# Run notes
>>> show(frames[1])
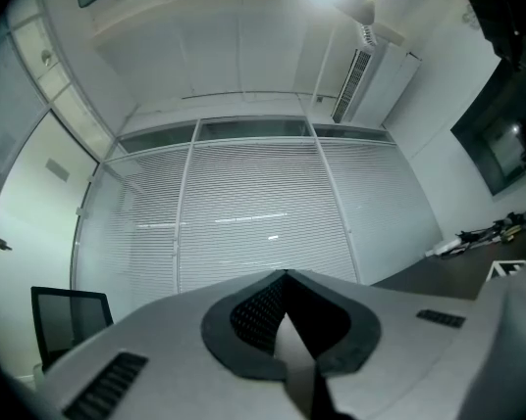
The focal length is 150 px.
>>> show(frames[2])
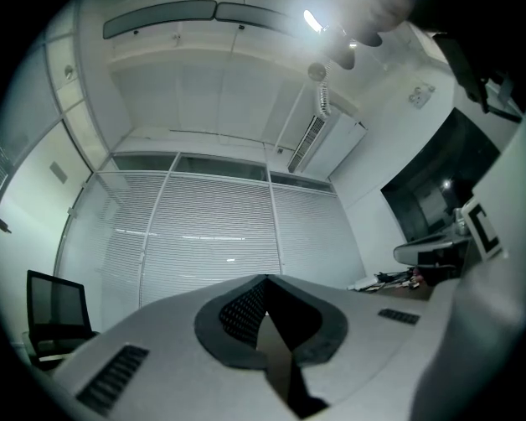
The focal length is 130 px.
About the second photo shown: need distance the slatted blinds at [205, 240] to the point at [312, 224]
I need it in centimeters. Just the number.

126.0

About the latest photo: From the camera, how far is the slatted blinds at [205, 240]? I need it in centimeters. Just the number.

108.9

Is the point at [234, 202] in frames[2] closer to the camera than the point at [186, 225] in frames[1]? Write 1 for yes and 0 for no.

0

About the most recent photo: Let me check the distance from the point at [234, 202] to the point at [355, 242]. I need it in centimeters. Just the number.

182.4

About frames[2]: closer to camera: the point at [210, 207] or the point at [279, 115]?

point at [210, 207]

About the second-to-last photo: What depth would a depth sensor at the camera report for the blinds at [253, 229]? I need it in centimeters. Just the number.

107.0

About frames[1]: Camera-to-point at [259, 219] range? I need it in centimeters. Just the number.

109.8

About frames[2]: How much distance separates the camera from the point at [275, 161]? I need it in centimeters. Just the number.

200.2

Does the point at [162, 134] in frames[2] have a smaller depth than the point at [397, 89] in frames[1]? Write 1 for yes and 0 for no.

0

